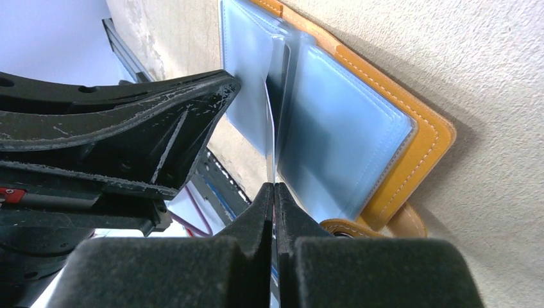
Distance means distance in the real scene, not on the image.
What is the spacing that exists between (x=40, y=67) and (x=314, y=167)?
0.634 m

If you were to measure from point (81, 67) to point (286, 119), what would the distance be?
612 millimetres

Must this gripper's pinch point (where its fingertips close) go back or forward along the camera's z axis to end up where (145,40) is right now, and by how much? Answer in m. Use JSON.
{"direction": "forward", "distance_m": 0.227}

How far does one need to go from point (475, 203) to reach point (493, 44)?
0.180ft

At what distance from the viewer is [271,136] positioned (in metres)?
0.161

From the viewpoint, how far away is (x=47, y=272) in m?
0.161

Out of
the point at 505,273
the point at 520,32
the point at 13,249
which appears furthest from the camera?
the point at 13,249

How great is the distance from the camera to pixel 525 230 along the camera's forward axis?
9.2 centimetres

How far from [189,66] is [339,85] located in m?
0.212

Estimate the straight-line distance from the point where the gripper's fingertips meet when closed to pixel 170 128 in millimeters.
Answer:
70

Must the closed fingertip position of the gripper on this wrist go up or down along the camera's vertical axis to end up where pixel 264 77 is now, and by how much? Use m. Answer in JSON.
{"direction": "up", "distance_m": 0.060}

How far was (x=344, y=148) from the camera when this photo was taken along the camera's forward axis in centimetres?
12.7

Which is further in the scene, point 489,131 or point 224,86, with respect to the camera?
point 224,86

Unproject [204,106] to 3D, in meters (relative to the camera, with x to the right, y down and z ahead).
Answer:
(-0.044, -0.031, 0.167)

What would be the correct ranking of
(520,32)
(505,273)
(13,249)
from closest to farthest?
(520,32) → (505,273) → (13,249)

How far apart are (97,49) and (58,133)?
1.884 ft

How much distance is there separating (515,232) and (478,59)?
0.197 feet

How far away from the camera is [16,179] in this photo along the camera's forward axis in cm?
11.0

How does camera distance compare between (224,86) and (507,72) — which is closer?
(507,72)

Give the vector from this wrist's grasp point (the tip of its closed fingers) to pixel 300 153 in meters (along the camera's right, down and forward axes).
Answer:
(0.015, -0.018, 0.008)

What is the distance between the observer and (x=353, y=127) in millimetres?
118

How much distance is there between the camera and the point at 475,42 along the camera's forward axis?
8.2cm

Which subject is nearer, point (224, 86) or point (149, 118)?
point (149, 118)

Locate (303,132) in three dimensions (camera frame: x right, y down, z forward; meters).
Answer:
(0.014, -0.014, 0.149)

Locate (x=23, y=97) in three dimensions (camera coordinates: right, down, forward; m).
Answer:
(-0.115, -0.028, 0.125)

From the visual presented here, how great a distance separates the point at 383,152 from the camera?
109mm

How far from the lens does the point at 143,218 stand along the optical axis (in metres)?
0.161
